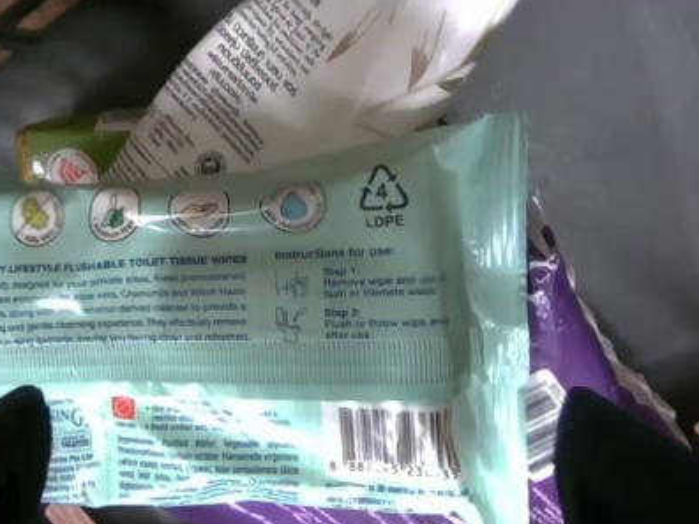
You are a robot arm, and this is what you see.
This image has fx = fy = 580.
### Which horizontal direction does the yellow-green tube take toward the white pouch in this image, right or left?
right

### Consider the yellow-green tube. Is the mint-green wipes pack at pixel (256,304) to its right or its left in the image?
right

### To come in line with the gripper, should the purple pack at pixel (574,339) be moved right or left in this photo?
left

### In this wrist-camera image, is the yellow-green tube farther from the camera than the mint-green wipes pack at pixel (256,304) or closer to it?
farther

